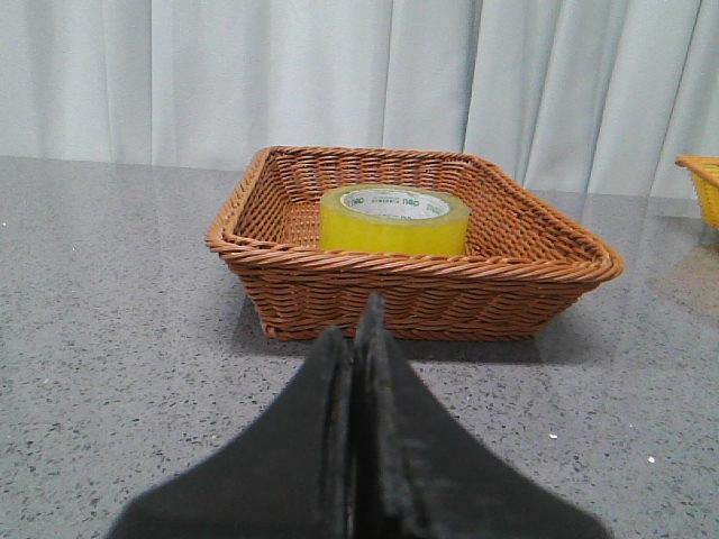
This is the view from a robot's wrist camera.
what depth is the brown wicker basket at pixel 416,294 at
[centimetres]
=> Roughly 30.9 cm
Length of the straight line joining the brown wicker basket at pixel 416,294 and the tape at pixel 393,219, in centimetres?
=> Roughly 7.6 cm
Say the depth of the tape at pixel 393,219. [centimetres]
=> Roughly 36.9 cm
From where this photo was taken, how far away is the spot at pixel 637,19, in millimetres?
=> Roughly 730 mm
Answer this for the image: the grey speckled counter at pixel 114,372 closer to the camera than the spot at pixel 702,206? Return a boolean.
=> True
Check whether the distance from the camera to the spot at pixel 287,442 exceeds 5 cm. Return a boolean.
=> True
